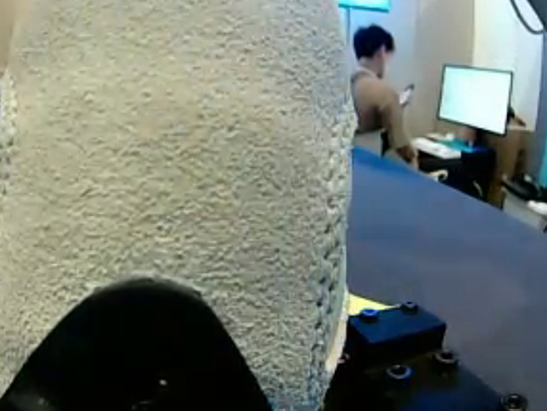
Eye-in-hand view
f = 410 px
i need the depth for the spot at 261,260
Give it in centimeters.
The depth is 6.8 cm.

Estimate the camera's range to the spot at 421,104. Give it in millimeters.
The depth is 2511 mm.

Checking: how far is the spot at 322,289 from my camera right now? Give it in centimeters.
The camera is 7.4 cm from the spot at 322,289.

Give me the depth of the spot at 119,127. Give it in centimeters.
Approximately 6.3 cm.

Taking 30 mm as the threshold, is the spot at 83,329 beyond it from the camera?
Yes.

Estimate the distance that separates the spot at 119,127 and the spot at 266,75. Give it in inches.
Roughly 1.1 in in a straight line.

